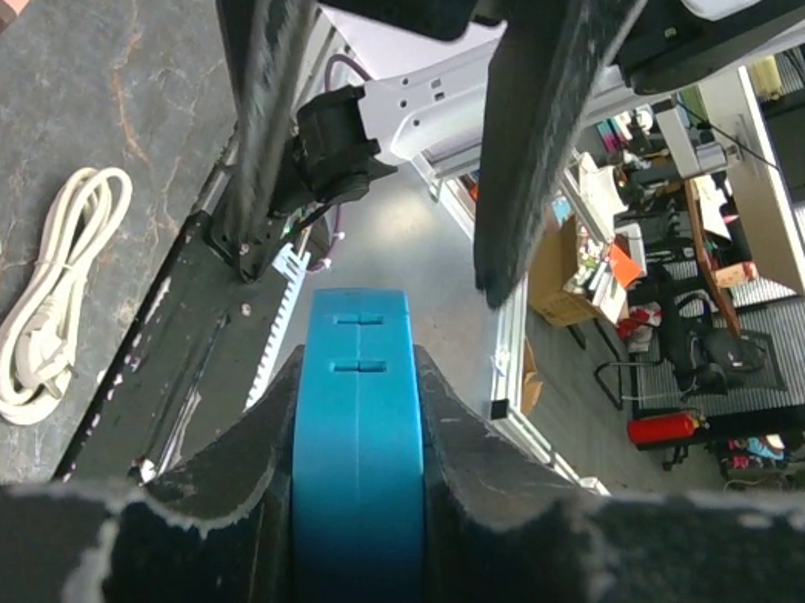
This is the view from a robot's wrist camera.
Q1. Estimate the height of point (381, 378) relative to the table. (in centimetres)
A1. 36.2

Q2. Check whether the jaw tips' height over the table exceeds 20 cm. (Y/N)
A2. Y

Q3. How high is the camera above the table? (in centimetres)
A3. 41.9

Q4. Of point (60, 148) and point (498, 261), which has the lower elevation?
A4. point (60, 148)

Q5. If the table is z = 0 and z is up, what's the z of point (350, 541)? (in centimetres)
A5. 36.3

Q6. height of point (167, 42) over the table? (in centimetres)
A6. 0.0

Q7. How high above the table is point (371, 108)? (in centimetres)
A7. 15.7

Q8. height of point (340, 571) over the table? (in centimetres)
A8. 36.1

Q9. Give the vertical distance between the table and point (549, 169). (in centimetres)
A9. 38.5

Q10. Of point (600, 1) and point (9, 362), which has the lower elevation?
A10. point (9, 362)

